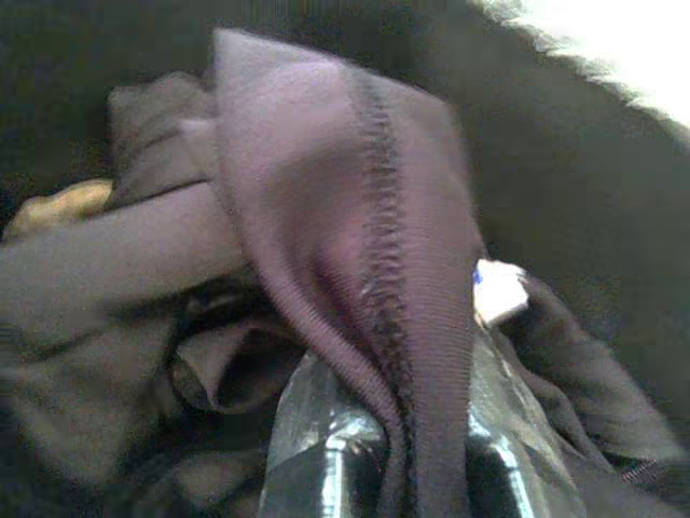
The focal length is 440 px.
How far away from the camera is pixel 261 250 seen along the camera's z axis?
0.203ft

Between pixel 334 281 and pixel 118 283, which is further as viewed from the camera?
pixel 118 283

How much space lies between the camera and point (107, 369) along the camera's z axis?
94 millimetres

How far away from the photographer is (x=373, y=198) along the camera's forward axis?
0.064 m

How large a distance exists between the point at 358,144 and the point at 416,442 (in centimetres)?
4.3

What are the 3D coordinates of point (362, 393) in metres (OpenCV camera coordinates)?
(0.002, 0.018, 0.057)

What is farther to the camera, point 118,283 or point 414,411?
point 118,283

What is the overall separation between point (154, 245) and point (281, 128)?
42 millimetres

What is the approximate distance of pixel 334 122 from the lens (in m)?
0.066

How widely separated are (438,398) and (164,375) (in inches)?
2.66

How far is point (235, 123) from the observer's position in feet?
0.224

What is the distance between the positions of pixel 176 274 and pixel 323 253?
4.5 cm

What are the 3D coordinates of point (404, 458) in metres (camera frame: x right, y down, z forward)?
(0.007, 0.026, 0.056)

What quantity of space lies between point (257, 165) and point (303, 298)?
2.2 cm

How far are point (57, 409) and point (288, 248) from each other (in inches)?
2.74

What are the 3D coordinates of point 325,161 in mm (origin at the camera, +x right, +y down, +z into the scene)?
(-4, -15, 70)

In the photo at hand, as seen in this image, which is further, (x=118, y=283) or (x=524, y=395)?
(x=118, y=283)

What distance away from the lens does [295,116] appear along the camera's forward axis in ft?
0.221

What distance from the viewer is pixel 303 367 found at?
0.215 feet

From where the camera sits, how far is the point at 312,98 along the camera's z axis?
66 mm

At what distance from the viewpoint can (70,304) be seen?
9.0 centimetres
